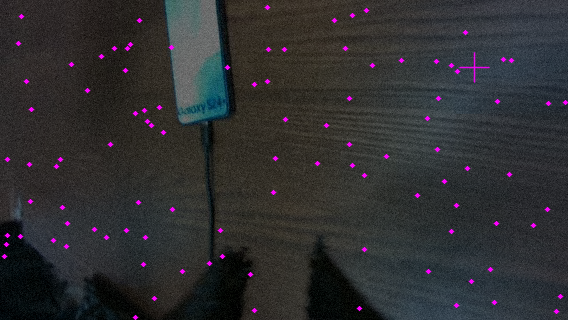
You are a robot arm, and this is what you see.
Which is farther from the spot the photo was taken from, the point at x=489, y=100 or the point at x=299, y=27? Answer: point at x=299, y=27
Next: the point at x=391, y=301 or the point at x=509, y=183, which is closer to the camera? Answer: point at x=509, y=183
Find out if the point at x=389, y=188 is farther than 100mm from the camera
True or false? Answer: True.
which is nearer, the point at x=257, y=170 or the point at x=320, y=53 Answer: point at x=320, y=53
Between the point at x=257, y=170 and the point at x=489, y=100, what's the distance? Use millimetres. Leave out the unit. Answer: 169
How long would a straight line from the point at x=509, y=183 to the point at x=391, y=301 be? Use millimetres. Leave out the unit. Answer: 106
